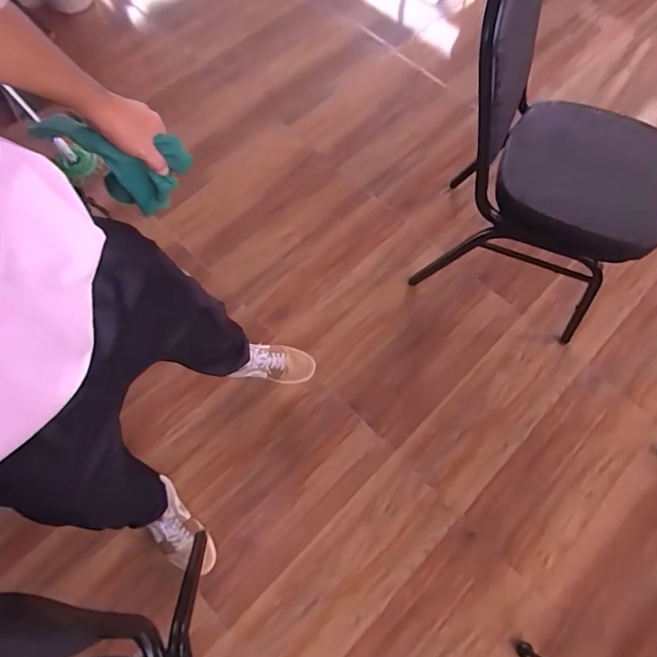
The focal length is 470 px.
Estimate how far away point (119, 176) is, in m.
0.665
